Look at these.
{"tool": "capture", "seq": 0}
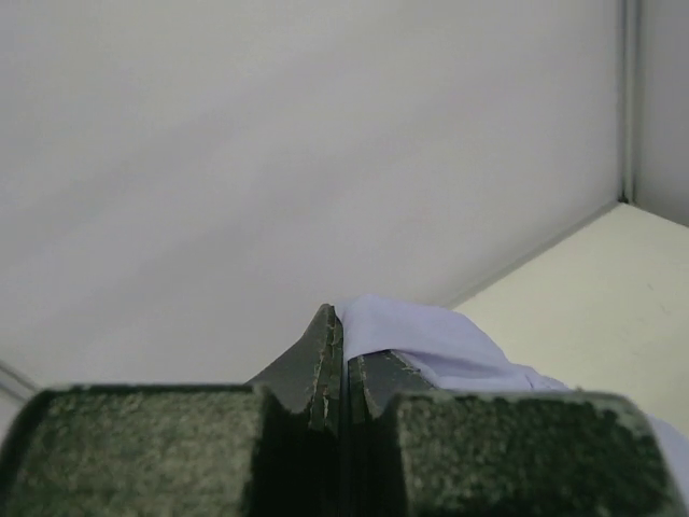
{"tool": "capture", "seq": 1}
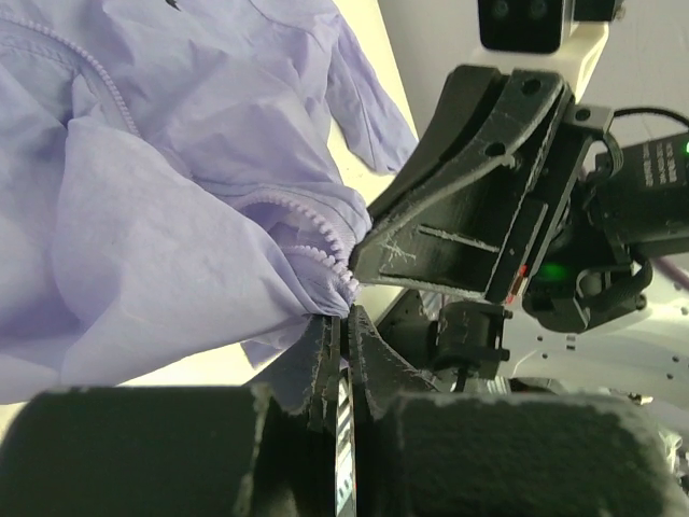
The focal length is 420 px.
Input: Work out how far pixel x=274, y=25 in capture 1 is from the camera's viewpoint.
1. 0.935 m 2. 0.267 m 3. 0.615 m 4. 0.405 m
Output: 4
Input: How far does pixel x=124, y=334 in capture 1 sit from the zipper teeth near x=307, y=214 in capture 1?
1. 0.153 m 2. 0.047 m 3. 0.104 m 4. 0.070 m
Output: 4
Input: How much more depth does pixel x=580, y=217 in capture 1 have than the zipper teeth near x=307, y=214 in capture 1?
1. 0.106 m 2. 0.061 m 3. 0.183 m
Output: 1
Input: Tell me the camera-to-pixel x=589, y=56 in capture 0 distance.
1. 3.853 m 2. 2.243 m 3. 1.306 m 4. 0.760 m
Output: 4
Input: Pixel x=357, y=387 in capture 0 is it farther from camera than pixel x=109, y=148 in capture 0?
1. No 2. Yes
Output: 1
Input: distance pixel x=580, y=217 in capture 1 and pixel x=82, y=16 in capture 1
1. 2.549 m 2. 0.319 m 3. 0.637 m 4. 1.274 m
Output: 2
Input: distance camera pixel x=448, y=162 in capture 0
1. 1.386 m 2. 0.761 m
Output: 2
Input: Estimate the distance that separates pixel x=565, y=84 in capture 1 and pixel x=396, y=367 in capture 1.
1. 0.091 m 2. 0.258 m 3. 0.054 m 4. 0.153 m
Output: 4
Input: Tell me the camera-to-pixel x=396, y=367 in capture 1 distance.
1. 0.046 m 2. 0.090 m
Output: 2
